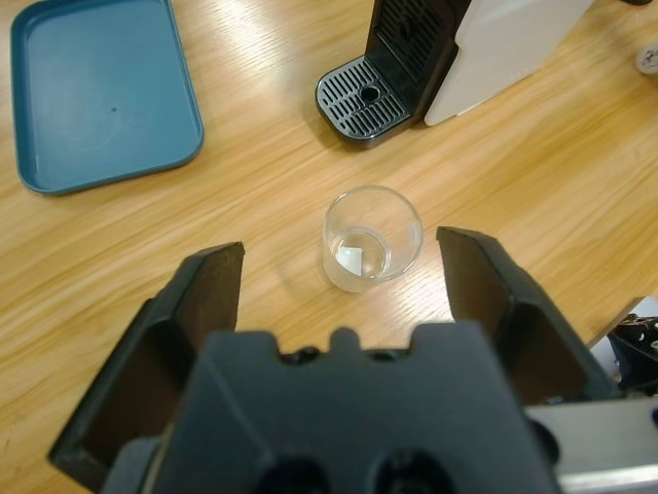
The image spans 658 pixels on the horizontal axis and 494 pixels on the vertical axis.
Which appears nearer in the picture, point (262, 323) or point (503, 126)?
point (262, 323)

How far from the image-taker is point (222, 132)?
307 mm

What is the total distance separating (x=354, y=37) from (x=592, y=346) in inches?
16.07

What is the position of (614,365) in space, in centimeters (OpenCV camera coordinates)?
(26.2, 9.3, 28.2)

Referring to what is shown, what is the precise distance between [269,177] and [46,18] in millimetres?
319

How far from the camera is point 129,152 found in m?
0.29

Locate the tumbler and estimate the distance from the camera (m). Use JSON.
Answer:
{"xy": [372, 240], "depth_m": 0.298}

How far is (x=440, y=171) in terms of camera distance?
12.63 inches

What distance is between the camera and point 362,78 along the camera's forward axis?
307mm

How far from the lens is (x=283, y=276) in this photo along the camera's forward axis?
0.928 ft

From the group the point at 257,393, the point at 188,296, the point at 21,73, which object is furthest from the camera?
the point at 21,73

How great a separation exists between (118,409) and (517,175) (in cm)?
38.0

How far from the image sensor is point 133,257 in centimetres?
27.4

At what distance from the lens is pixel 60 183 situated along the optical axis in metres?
0.28

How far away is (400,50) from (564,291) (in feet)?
0.91

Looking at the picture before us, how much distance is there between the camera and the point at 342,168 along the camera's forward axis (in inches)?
12.26

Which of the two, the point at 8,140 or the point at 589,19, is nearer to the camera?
the point at 8,140

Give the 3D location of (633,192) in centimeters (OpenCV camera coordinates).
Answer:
(33.6, -8.3, 33.7)
